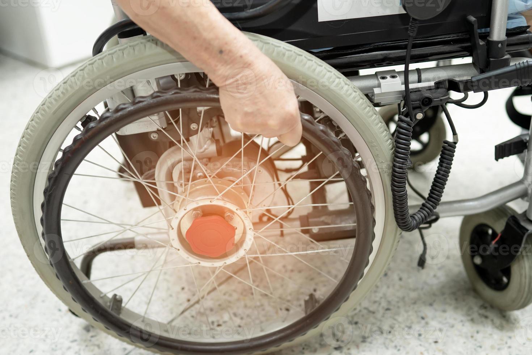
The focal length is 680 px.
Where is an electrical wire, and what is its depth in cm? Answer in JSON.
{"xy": [404, 160], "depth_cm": 95.4}
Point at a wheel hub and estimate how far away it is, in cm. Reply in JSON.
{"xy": [212, 224], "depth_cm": 100.9}
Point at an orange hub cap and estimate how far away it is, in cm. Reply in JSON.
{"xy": [210, 236], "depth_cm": 101.3}
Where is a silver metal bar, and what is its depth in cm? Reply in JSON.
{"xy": [481, 201], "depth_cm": 112.2}
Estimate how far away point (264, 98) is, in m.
0.89
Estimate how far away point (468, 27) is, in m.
0.97
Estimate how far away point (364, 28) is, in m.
0.96
